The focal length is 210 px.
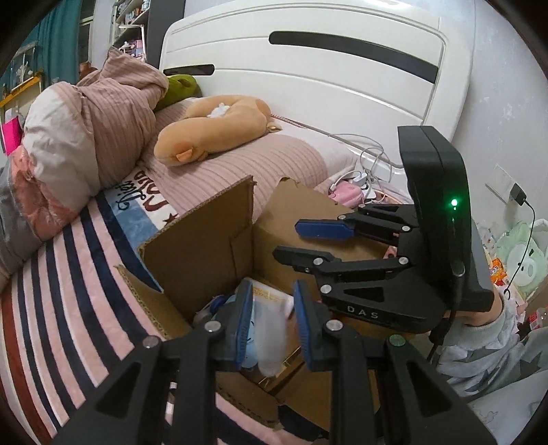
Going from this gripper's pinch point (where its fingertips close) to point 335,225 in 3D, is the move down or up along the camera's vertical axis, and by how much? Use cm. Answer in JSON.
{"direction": "up", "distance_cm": 4.1}

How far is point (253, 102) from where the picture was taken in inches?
20.36

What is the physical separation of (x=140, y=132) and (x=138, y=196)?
17.0cm

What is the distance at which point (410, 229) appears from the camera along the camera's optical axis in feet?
0.479

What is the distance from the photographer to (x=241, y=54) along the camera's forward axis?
0.570 meters

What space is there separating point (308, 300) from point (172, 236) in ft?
0.390

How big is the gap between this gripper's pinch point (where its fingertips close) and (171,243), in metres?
0.093

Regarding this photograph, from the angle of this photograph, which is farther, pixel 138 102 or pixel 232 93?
pixel 232 93

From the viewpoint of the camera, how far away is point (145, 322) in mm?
251

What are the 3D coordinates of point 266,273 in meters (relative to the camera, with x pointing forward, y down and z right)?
(0.300, 0.060, -0.009)

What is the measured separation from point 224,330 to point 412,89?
607 mm

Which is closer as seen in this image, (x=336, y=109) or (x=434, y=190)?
(x=434, y=190)

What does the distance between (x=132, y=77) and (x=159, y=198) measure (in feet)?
1.237

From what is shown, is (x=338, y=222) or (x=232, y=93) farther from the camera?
(x=232, y=93)

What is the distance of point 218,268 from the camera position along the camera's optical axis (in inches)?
9.47

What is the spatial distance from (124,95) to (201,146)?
27.7 cm

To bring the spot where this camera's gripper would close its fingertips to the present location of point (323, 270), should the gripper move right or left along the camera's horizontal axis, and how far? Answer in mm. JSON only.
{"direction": "right", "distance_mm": 35}

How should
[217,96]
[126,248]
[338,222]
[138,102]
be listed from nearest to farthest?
[338,222], [126,248], [138,102], [217,96]

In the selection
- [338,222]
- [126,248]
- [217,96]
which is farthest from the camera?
[217,96]

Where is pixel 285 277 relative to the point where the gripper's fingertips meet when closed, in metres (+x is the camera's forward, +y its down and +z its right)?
(0.149, 0.027, 0.017)

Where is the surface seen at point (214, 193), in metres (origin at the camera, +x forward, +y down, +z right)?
(0.348, -0.065, -0.101)

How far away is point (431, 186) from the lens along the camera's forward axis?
2.66 inches

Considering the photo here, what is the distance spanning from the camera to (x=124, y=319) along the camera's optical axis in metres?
0.244

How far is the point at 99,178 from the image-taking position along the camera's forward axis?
15.58 inches

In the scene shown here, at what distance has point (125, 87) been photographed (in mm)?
342

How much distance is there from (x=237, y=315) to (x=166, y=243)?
101 millimetres

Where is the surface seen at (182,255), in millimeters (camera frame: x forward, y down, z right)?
(179, 22, -84)
